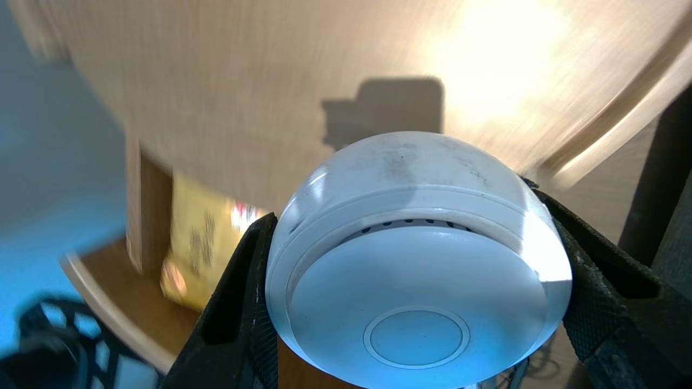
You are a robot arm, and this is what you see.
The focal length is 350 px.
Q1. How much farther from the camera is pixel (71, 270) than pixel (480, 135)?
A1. 0.101 metres

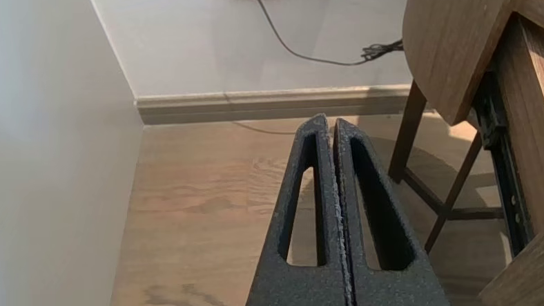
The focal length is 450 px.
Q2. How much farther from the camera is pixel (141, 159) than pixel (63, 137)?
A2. 0.272 metres

